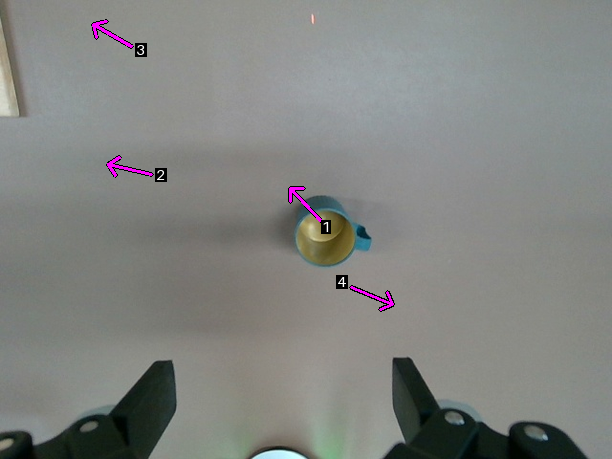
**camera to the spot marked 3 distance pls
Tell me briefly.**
Estimated at 49.5 cm.

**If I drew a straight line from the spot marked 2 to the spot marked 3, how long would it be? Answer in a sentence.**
I get 18.9 cm.

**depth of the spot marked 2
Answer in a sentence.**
I'd say 54.8 cm.

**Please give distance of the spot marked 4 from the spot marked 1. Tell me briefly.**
About 25.6 cm, straight-line.

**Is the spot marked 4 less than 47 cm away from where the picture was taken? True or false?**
false

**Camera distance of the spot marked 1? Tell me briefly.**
55.9 cm.

